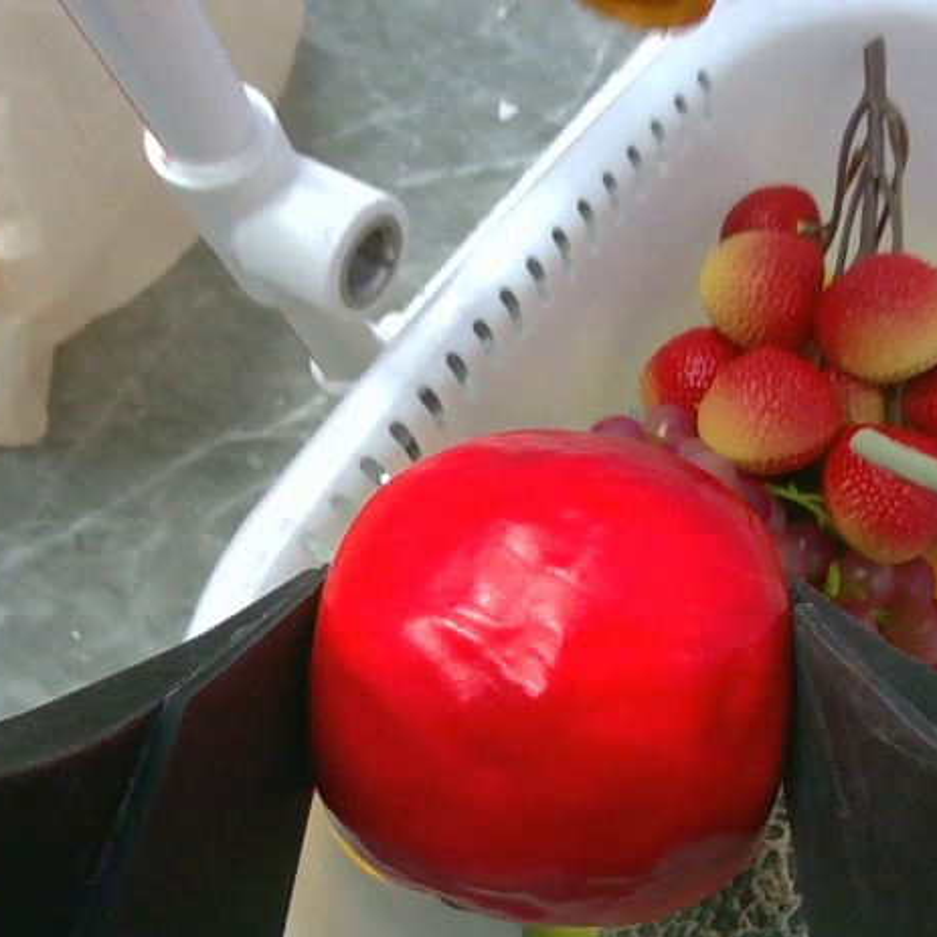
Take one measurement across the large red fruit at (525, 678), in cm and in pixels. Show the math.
True size ≈ 6.6 cm
Opposite edges: (312, 678), (788, 678)
Size in the image = 788 − 312 = 476 px
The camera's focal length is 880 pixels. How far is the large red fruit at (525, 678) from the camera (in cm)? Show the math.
Depth = focal length × true size / size in the image = 880 × 6.6 / 476 = 12.2 cm
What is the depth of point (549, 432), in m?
0.14
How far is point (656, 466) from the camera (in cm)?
13.5
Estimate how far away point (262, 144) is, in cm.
22.0
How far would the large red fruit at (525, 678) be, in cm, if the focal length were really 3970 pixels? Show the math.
Depth = focal length × true size / size in the image = 3970 × 6.6 / 476 = 55.0 cm
